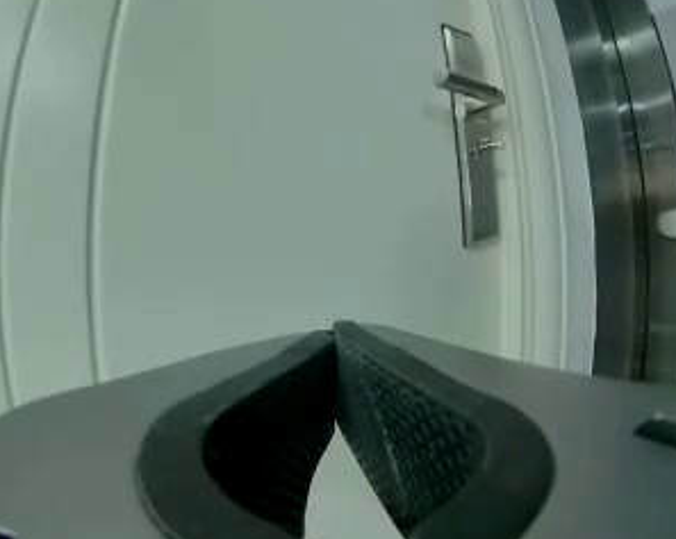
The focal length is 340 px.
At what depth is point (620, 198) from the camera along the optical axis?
1.876 feet

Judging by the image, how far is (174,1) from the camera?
243 millimetres

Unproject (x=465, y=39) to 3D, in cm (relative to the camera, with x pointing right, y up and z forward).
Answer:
(20.8, 34.9, 43.7)

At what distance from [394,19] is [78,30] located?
38.1 centimetres

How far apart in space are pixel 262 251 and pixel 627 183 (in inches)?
27.66

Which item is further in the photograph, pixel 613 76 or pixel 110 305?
pixel 613 76

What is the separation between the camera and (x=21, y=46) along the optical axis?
0.187m

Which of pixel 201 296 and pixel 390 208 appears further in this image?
pixel 390 208

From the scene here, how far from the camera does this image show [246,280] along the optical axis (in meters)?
0.320

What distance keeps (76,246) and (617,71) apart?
39.12 inches

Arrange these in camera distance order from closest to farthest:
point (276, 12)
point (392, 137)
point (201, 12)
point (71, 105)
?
1. point (71, 105)
2. point (201, 12)
3. point (276, 12)
4. point (392, 137)

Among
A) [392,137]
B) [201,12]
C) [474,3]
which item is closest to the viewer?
[201,12]

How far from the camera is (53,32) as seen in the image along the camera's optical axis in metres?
0.198

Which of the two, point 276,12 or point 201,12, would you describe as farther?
point 276,12

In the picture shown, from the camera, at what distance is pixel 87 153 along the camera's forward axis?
23.6cm

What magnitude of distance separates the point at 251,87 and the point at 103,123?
144 millimetres

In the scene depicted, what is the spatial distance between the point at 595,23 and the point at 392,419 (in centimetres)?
88.2

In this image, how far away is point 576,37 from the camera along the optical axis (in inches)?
21.76

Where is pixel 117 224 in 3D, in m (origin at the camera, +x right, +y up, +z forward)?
(-0.185, 0.029, 0.258)

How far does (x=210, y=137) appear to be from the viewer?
0.285m

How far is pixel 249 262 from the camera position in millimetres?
319

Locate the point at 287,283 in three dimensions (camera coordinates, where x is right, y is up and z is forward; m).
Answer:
(-0.048, -0.014, 0.340)
